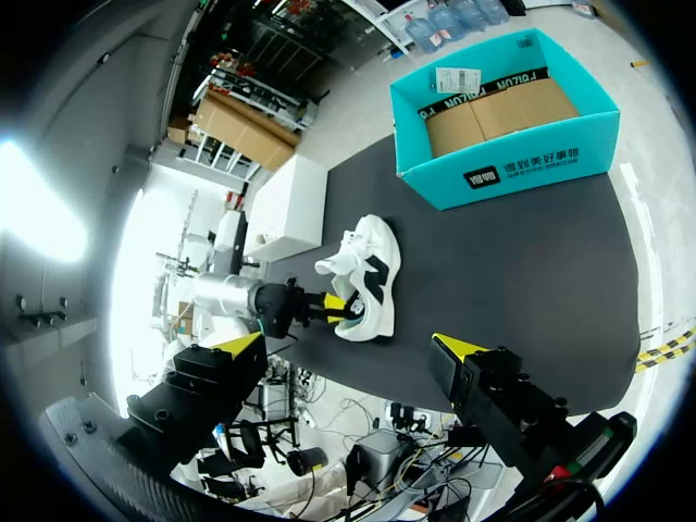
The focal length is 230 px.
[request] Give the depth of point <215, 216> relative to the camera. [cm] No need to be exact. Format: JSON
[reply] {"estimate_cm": 435}
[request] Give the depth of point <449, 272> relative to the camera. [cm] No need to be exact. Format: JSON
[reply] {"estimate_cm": 41}
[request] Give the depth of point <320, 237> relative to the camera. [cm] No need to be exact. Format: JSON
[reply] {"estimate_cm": 74}
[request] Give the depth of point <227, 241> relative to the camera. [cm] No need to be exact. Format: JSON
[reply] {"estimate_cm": 174}
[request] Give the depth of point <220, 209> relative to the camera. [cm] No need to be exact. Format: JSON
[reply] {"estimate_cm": 444}
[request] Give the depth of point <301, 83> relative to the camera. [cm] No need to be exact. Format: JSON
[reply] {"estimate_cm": 394}
